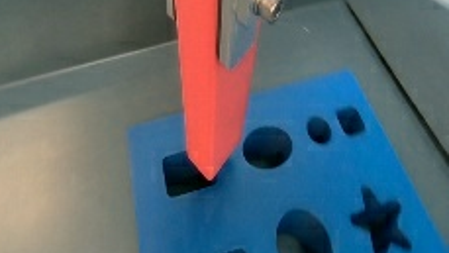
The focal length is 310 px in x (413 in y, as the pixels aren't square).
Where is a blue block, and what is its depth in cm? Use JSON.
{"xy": [316, 173], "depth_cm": 26.2}
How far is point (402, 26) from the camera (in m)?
0.37
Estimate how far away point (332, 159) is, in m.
0.27
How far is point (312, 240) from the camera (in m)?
0.26
